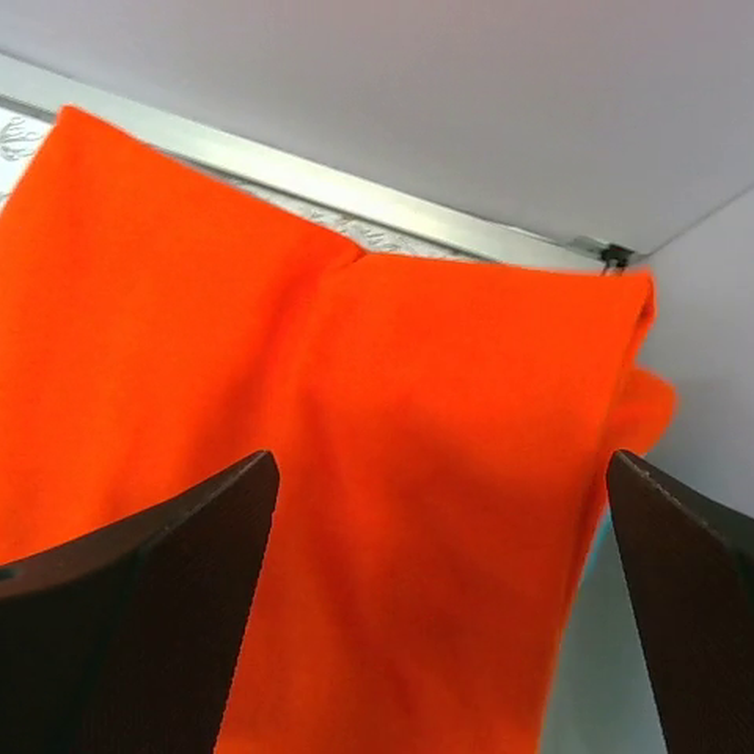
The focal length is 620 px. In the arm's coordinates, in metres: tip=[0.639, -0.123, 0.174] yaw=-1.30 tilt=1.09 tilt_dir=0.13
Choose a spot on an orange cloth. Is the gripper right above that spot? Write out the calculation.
Orange cloth: pixel (151, 325)
Going straight down, the gripper lands at: (380, 479)
Offset right in the image ≈ -0.087 m
Offset up in the image ≈ 0.054 m
Image right, in the arm's axes = (cos(yaw), sin(yaw)) = (cos(-1.30), sin(-1.30)) = (0.267, -0.964)
Image up, in the arm's axes = (-sin(yaw), cos(yaw)) = (0.964, 0.267)
Move = offset right × image right + offset up × image up = -0.087 × (0.267, -0.964) + 0.054 × (0.964, 0.267) = (0.029, 0.098) m
Target = tip + move = (0.639, -0.123) + (0.029, 0.098) = (0.668, -0.025) m
Length of the move = √(0.029² + 0.098²) = 0.102 m
Lined up (within 0.02 m)? 0.102 ≥ 0.02, so no
